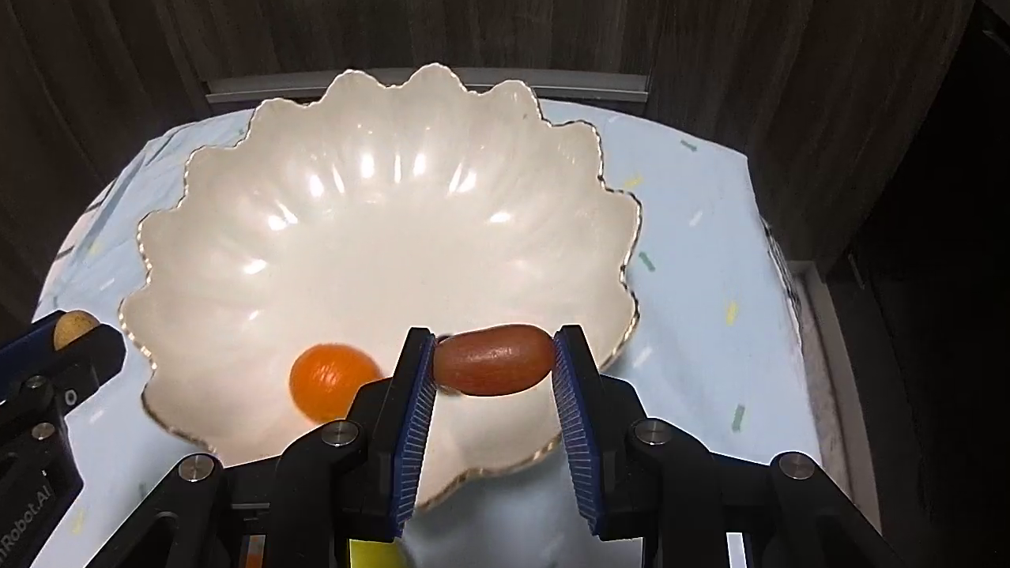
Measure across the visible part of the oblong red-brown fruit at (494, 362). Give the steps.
Physical span ≈ 1.7 cm
Edges: (488, 328), (500, 395)
Apparent span = √((500 - 488)² + (395 - 328)²) = 68 px
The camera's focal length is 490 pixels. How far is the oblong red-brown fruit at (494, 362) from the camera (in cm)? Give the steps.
Depth = focal length × physical span / apparent span = 490 × 1.7 / 68 = 12.2 cm
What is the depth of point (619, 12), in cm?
47.7
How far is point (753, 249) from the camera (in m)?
0.29
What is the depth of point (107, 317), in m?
0.27
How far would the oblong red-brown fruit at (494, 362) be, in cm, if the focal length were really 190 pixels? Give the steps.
Depth = focal length × physical span / apparent span = 190 × 1.7 / 68 = 4.8 cm
